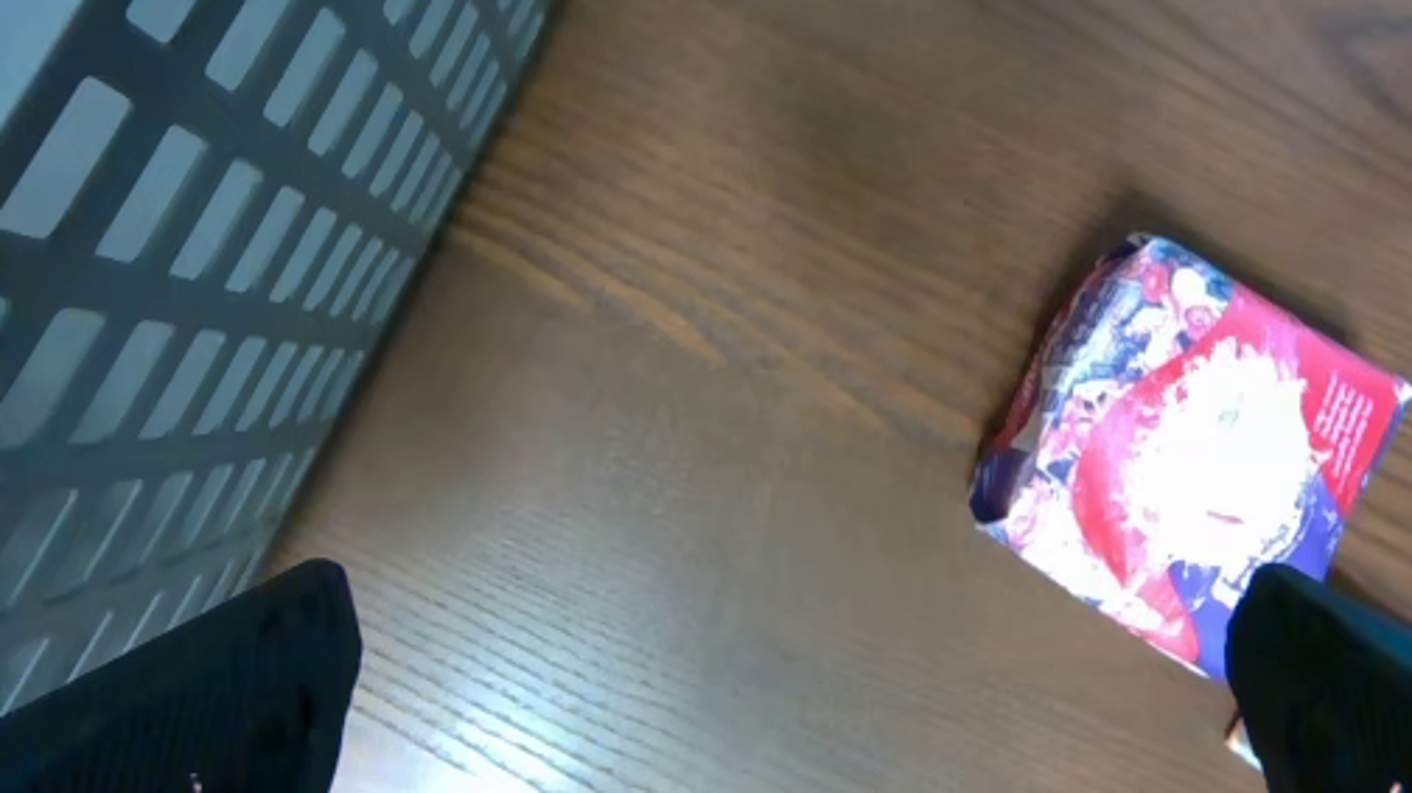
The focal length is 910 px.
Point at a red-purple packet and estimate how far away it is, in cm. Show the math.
Pixel: (1186, 446)
Opposite edges: (1094, 606), (1274, 306)
Size in pixels = √((1274 − 1094)² + (606 − 306)²) = 350 px
Real size ≈ 13.1 cm
Depth = focal length × real size / size in pixels = 910 × 13.1 / 350 = 34.1 cm
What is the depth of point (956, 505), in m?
0.377
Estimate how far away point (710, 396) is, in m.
0.377
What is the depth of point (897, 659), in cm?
36.6
